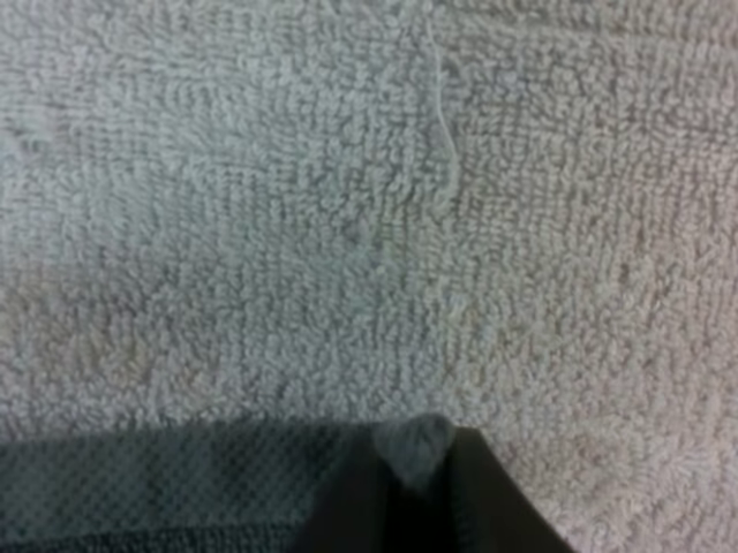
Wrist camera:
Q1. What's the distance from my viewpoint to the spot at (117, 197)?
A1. roughly 12.1 cm

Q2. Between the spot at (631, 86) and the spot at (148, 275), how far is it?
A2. roughly 9.0 cm

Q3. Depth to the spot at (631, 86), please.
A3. roughly 12.2 cm

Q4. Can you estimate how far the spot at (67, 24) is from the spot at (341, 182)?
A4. roughly 5.0 cm

